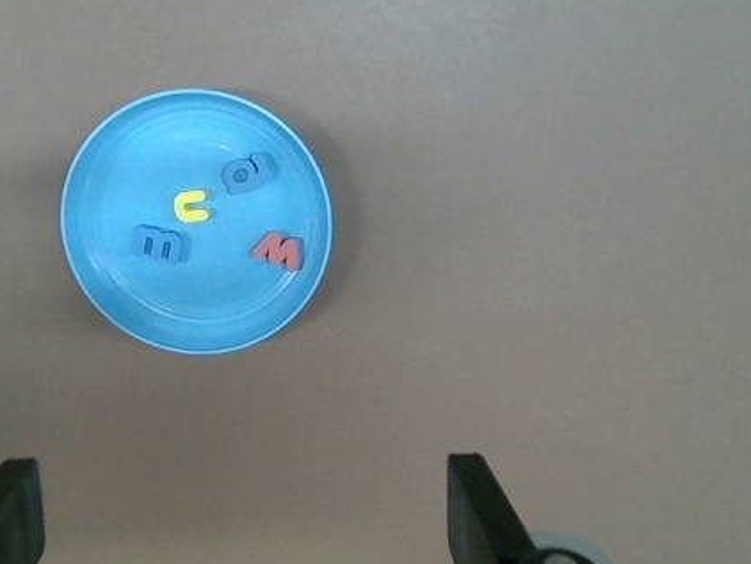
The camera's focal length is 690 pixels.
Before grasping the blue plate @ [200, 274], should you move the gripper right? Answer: no
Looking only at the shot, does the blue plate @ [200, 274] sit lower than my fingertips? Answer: no
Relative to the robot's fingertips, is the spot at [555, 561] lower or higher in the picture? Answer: lower
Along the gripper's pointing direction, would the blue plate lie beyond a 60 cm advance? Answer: no
